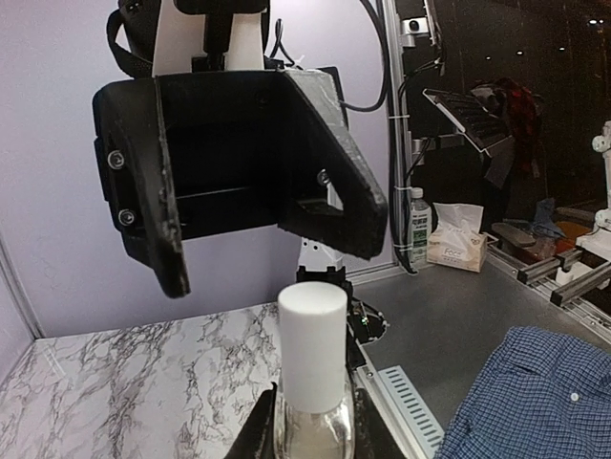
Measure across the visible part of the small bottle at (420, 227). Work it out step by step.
Real span ≈ 19.4 cm
Edges: (420, 188), (420, 267)
Apparent span = 267 - 188 = 79 px
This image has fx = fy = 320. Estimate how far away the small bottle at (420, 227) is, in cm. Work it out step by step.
Depth = focal length × real span / apparent span = 320 × 19.4 / 79 = 78.6 cm
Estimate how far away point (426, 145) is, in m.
0.707
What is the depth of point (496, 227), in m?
1.220
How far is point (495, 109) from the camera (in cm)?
114.4
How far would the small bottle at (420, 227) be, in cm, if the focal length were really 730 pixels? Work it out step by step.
Depth = focal length × real span / apparent span = 730 × 19.4 / 79 = 179.3 cm
